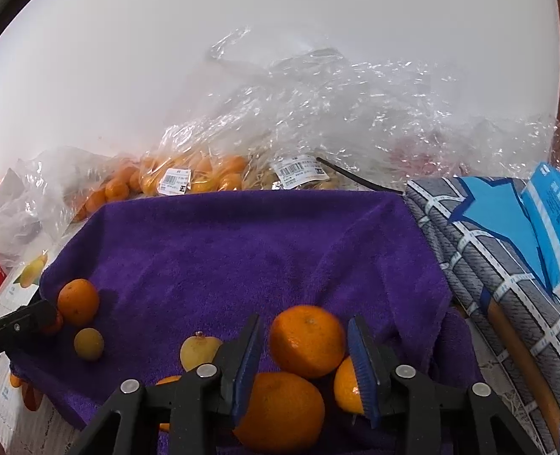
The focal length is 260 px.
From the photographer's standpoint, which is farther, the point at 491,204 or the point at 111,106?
the point at 111,106

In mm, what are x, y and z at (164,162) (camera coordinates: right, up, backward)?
(-166, 95, -340)

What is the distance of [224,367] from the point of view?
0.252 ft

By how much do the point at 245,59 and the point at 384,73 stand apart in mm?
191

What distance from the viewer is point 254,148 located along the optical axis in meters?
0.316

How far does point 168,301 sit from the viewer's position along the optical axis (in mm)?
182

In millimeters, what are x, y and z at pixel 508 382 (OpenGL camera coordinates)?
(143, -94, -93)

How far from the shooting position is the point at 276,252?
210mm

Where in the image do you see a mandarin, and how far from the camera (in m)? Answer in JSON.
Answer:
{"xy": [307, 342], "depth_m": 0.112}

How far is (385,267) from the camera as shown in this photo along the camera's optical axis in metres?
0.177

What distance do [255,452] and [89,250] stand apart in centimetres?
25.7

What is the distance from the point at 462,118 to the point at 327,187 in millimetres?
244

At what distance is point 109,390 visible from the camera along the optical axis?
12.2 centimetres

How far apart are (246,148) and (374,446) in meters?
0.323

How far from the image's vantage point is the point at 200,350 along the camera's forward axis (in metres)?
0.124

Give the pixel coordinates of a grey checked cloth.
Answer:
(555, 348)

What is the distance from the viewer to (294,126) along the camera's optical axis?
0.309m

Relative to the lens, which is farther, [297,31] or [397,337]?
[297,31]
